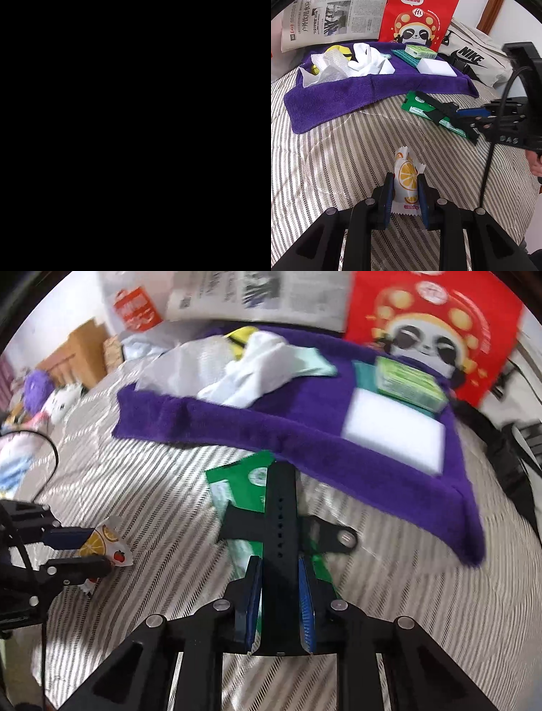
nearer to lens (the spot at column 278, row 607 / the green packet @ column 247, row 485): The spot at column 278, row 607
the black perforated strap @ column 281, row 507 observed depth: 134 millimetres
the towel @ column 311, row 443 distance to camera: 144 millimetres
